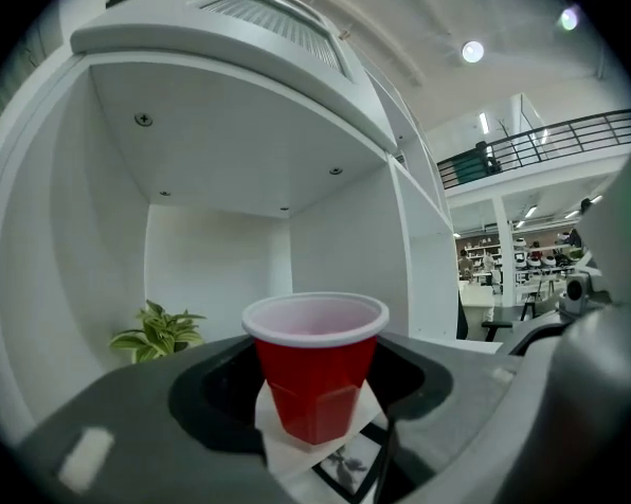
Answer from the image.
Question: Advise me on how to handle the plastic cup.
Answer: Grip it gently around its sides so the thin plastic doesn't get crushed, and keep it upright.

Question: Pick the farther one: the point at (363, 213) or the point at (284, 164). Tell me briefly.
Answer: The point at (363, 213), by depth.

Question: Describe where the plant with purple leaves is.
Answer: The plant's leaves are green, not purple; it's at the left, in the white cubby.

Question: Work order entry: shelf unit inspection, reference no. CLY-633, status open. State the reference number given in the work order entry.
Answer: The reference number in the work order entry is CLY-633.

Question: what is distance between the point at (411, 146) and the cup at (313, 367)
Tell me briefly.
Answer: approx 0.678 m

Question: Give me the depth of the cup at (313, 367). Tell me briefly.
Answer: Approximately 0.054 m.

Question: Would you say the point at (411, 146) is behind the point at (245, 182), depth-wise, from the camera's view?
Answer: yes

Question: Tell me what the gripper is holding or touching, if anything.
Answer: A red plastic cup with a white rim is between the gripper's jaws.

